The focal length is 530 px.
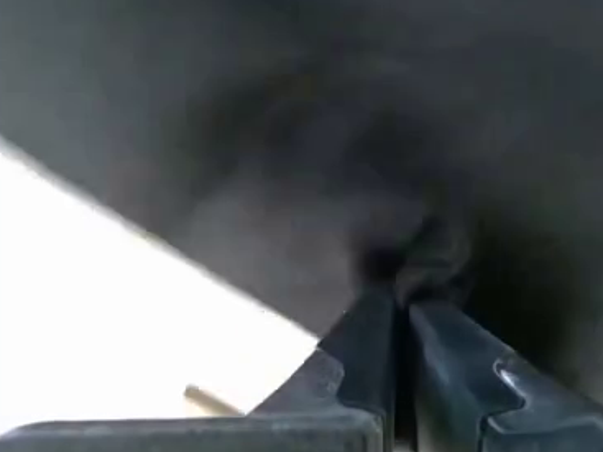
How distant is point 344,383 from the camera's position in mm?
65

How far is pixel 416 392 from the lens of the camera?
0.088 m

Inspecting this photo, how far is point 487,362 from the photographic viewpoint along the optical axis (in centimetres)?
6.9

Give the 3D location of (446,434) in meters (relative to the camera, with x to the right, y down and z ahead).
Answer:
(0.020, 0.029, 0.072)

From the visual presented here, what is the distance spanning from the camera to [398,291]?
0.099 metres

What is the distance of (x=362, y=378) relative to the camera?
2.61 inches

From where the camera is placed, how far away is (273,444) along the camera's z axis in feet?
0.118

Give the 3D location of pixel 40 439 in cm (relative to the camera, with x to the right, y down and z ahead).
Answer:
(-1.7, 1.4, 3.7)

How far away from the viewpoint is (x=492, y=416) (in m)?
0.057

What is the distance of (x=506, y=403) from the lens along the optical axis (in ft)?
0.194

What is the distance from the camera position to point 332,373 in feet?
0.224
